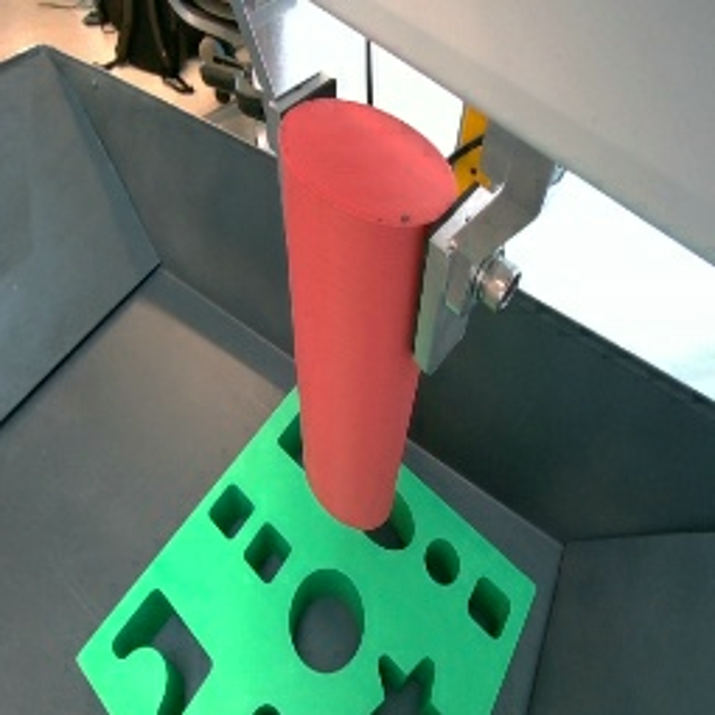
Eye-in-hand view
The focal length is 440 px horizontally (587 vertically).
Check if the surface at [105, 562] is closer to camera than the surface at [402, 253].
No.
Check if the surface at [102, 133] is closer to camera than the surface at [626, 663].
No.
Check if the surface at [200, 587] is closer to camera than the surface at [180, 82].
Yes.
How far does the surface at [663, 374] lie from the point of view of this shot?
31 centimetres or so.
